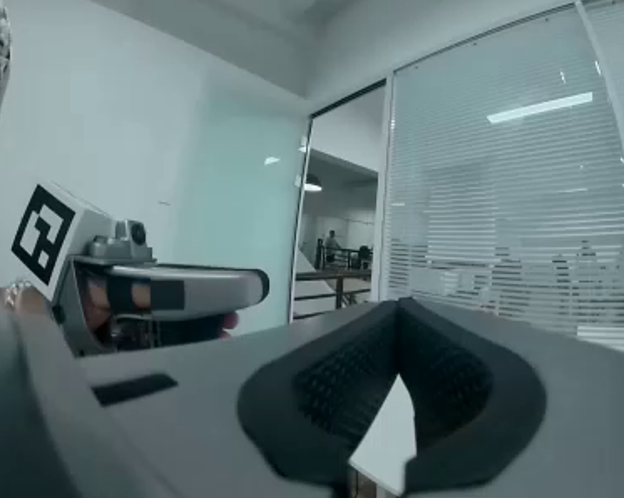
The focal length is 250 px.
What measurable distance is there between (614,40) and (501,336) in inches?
54.10

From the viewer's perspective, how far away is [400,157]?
1214mm

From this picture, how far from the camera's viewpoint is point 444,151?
3.292 feet

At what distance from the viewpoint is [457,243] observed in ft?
3.18

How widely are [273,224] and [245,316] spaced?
2.251ft

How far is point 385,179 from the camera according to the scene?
1.29 m

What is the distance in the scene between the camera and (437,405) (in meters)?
0.09

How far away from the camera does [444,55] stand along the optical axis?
0.96 metres

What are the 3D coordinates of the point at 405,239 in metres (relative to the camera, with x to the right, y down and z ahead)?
(0.450, -0.032, 1.191)

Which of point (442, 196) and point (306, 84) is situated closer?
point (442, 196)

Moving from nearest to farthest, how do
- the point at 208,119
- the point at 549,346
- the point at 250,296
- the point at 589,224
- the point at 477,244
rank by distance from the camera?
the point at 549,346 < the point at 250,296 < the point at 589,224 < the point at 477,244 < the point at 208,119

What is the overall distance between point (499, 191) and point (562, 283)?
1.429ft

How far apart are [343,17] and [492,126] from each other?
199.0cm

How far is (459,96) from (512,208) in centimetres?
62.7

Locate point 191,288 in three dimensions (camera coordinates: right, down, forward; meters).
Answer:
(-0.083, 0.029, 0.184)

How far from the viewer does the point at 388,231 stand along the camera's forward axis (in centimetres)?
127.4

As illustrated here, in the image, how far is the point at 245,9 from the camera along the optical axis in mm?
1639

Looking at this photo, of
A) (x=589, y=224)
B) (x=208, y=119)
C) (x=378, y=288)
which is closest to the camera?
(x=589, y=224)

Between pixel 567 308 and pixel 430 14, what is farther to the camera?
pixel 430 14

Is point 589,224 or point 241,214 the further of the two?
point 241,214

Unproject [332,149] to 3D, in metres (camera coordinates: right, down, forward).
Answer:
(0.154, -0.895, 2.202)

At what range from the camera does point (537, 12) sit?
50.6cm

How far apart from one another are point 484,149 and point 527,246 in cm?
45.6
